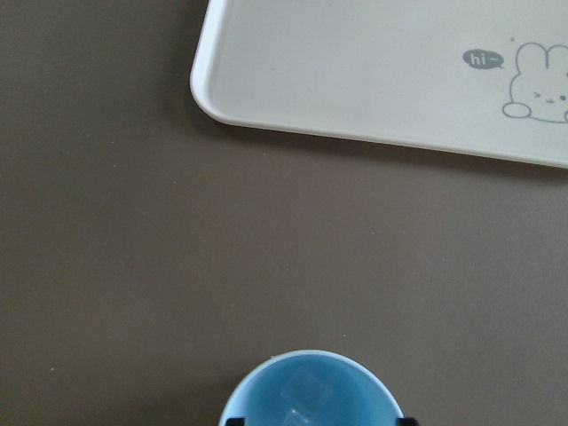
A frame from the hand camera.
Report the depth value at pixel (x=82, y=196). Answer in millimetres. A rough figure will do.
=> About 280 millimetres.
Report the depth value at pixel (x=319, y=303). Answer in millimetres. A rough figure will do.
=> About 256 millimetres.
Report the depth value at pixel (x=521, y=373). Answer in millimetres. A rough figure will do.
=> About 240 millimetres.
Report the depth value at pixel (x=194, y=311). Answer in millimetres. A rough figure will do.
=> About 257 millimetres.
Report the depth value at pixel (x=64, y=289). Answer in millimetres. A rough figure will do.
=> About 264 millimetres.
Report the depth value at pixel (x=276, y=346). Answer in millimetres. A rough figure will do.
=> About 250 millimetres.
Kindly provide the distance between pixel (x=82, y=196) and pixel (x=319, y=303). Answer in millimetres. A rough figure will do.
=> About 175 millimetres.
the depth at pixel (x=72, y=222) in millimetres? A rough figure will do.
=> About 276 millimetres.
